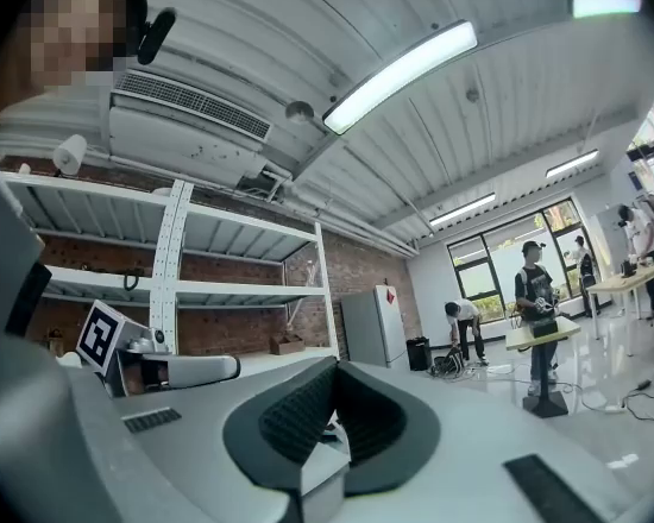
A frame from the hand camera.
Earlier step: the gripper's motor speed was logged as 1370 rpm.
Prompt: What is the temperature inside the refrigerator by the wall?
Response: Can't tell from the photo.

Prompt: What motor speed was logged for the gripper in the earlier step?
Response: 1370 rpm.

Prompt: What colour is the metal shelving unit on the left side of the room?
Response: The metal shelving unit is white.

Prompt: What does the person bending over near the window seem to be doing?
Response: Handling something near the floor.

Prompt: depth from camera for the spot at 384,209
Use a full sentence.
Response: Looking through the camera, the spot at 384,209 is about 2.88 m away.

